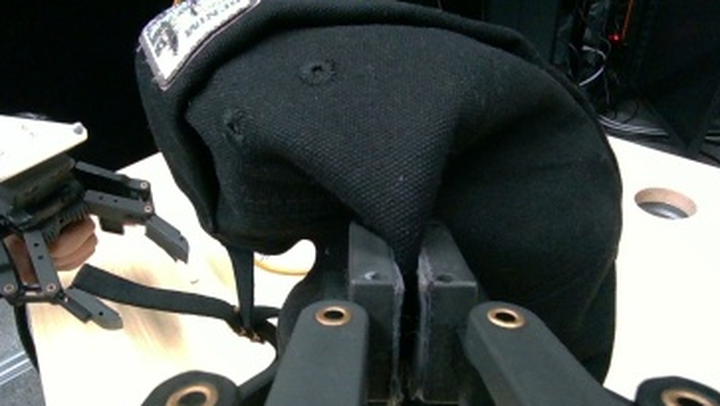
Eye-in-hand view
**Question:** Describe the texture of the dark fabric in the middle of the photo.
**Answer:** It has a coarse, visibly woven texture.

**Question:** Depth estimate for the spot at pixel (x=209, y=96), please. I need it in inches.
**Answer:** 3.8

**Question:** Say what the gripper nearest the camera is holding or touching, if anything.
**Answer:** It is pinching the fabric of a black cap.

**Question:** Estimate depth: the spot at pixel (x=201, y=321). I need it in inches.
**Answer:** 14.5

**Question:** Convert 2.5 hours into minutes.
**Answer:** 150 minutes

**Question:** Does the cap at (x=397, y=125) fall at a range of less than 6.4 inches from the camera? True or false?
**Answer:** true

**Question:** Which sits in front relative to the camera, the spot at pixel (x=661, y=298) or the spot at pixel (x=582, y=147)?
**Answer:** spot at pixel (x=582, y=147)

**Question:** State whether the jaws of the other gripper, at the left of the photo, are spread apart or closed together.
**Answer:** Its jaws are spread apart.

